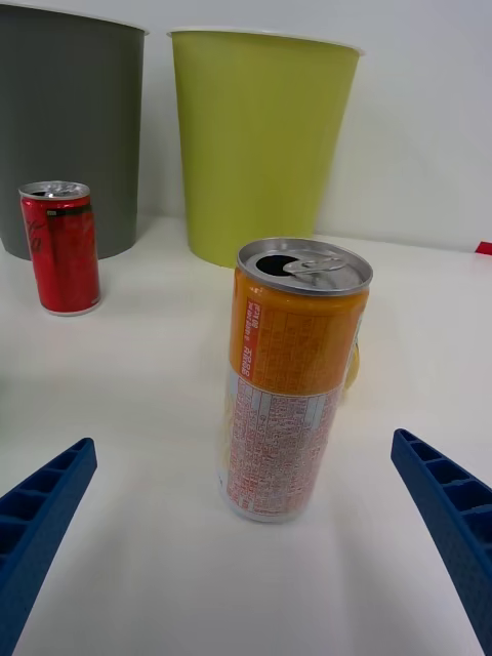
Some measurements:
Q: Please tell me whether the gray bin seen at <72, 134> or the spot at <355, 163> is farther from the camera.
A: The spot at <355, 163>.
Q: The light green bin seen at <261, 145> vs the spot at <449, 417>, which is nearer the lens?
A: The spot at <449, 417>.
Q: What distance is there between the spot at <38, 62> and the red can seen at <62, 247>? Measure in mm.
A: 162 mm.
Q: Relative to the camera, is the spot at <367, 462> farther off than the red can seen at <62, 247>? Reply YES or NO.
A: NO.
Q: Nearer to camera: the spot at <213, 422>, or the spot at <381, 164>?
A: The spot at <213, 422>.
Q: For the log: distance between the light green bin seen at <261, 145> and the spot at <381, 164>? Measure in mm.
A: 245 mm.
